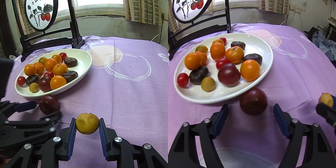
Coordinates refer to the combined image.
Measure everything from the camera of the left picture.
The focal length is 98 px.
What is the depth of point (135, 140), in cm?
13.9
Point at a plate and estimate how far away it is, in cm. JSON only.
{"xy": [82, 59], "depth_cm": 31.1}
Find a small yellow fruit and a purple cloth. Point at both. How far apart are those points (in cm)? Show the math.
Small yellow fruit: at (87, 123), depth ~ 10.5 cm
Purple cloth: at (143, 91), depth ~ 20.0 cm
Offset across the image ~ 13.4 cm
Depth offset = 20.0 - 10.5 = 9.5 cm
Total distance = sqrt(offset across the image**2 + depth offset**2) = sqrt(13.4**2 + 9.5**2) = 16.4 cm
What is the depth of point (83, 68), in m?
0.285
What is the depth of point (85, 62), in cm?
29.5
